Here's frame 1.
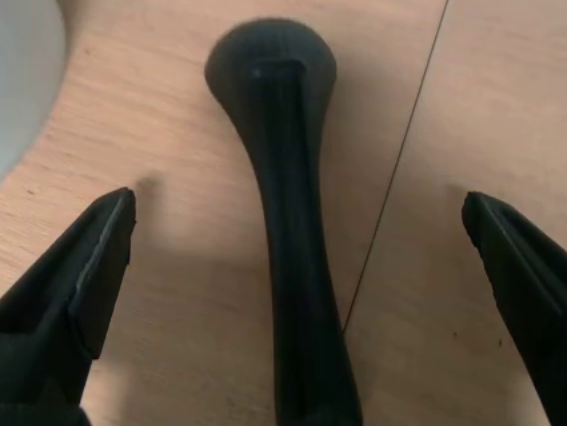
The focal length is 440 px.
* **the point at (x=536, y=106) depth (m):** 0.172
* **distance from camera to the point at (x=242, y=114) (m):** 0.154
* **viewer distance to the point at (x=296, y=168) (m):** 0.145
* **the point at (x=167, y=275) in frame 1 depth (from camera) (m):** 0.148
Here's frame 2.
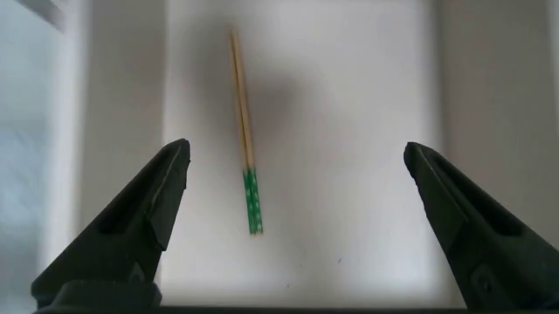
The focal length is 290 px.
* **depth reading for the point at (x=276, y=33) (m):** 0.339
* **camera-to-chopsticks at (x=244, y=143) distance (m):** 0.340
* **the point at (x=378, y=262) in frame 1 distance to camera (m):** 0.153
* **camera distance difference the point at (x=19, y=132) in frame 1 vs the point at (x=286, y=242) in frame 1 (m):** 0.021
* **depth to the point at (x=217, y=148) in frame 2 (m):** 0.343
